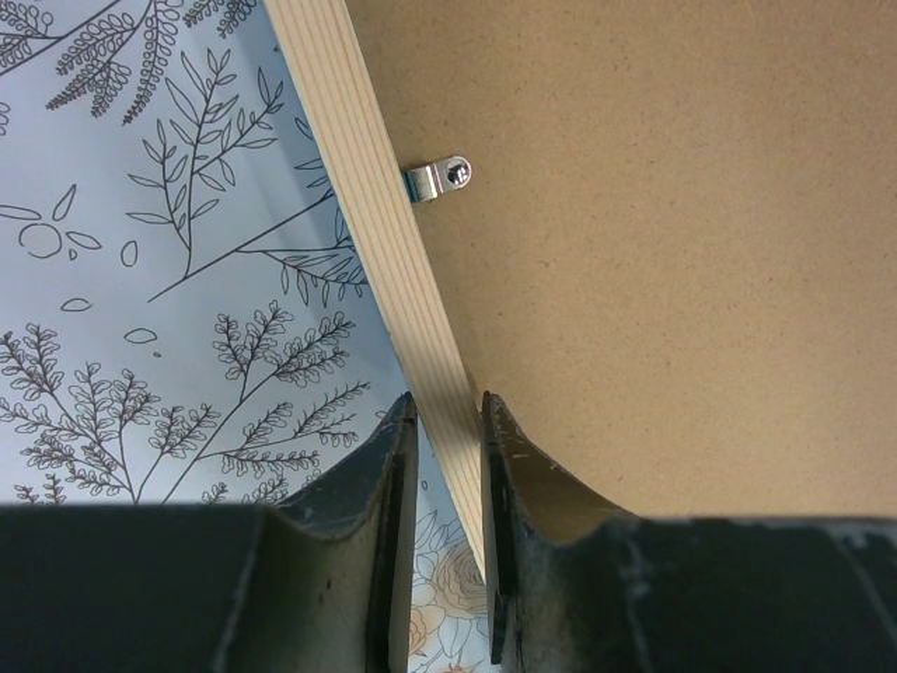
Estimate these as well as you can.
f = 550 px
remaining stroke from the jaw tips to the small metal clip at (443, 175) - 3.1cm.
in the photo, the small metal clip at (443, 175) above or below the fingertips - Above.
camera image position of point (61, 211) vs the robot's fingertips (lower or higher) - Higher.
